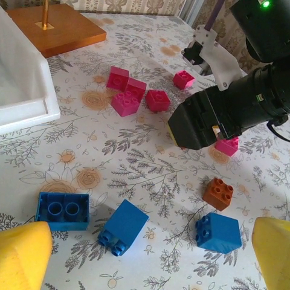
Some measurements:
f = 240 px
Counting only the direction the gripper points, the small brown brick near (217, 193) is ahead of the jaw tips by 18.1 centimeters.
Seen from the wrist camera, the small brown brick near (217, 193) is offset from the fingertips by 9.0 centimeters to the right.
